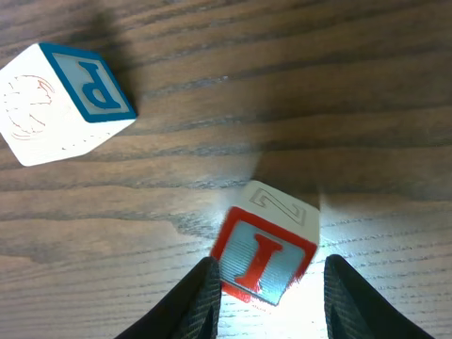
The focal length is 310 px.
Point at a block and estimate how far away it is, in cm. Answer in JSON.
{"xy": [55, 102], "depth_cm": 9.5}
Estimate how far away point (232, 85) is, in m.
0.115
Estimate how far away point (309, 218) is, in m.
0.109
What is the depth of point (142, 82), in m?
0.120
